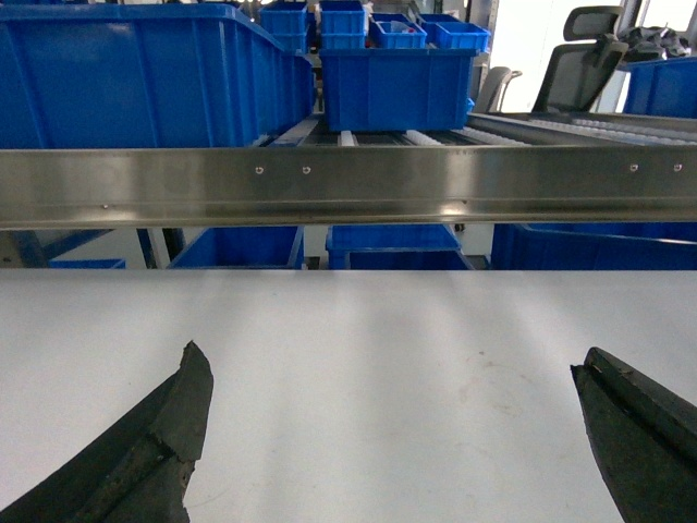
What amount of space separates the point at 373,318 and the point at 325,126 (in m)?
0.572

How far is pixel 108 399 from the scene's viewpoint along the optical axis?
0.424 meters

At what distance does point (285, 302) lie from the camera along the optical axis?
56.7 cm

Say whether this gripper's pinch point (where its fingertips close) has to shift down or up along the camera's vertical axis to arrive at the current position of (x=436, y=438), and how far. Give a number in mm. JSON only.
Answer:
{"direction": "down", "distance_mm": 123}

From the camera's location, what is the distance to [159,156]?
0.509 metres

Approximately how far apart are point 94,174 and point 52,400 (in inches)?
10.00

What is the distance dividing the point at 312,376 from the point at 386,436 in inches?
4.04

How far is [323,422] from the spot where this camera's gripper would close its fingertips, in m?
0.323

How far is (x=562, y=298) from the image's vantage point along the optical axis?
580mm

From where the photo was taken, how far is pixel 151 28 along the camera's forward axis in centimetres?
47.7

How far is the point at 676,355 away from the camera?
1.592 feet

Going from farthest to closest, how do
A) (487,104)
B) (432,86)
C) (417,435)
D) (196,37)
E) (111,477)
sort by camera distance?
(487,104) → (432,86) → (196,37) → (417,435) → (111,477)

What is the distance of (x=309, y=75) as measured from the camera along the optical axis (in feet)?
3.371

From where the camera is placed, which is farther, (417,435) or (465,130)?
(465,130)

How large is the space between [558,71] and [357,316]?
1740mm

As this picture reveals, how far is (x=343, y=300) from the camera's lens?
1.878ft

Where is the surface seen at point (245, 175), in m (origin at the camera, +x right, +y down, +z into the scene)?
(-0.131, -0.115, 0.528)

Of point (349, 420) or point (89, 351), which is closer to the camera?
point (349, 420)

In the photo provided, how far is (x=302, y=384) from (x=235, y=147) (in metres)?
0.281

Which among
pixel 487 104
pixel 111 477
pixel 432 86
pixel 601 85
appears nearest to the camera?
pixel 111 477

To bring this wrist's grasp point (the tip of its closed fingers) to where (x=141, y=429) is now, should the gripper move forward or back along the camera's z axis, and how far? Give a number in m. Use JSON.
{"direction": "back", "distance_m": 0.022}

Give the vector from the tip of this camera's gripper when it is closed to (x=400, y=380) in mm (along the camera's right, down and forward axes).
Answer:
(36, 88, 346)

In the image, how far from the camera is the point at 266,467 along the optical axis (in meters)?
0.358

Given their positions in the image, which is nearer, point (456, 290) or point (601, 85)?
point (456, 290)

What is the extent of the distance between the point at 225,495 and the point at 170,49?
456 mm

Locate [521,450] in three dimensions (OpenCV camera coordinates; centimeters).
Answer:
(14.1, 15.2, 37.4)

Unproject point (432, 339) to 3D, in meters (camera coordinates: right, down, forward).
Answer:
(0.088, 0.077, 0.504)
